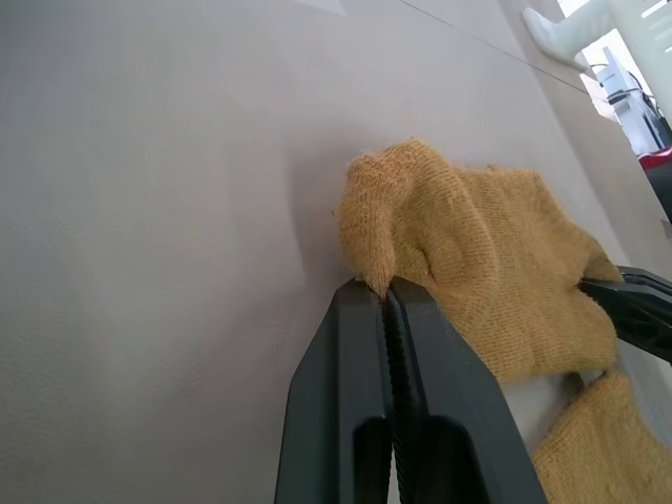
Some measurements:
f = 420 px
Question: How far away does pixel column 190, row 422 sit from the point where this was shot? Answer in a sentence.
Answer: Pixel column 190, row 422 sits about 0.07 m away.

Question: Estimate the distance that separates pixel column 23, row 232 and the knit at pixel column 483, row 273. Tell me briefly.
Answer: Approximately 0.10 m.

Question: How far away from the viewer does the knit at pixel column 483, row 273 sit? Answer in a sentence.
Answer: It's 0.11 m away.

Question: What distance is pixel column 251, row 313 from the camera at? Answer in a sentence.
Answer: That's 0.09 m.

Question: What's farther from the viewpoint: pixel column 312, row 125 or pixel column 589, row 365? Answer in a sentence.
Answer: Pixel column 589, row 365, it's more distant.

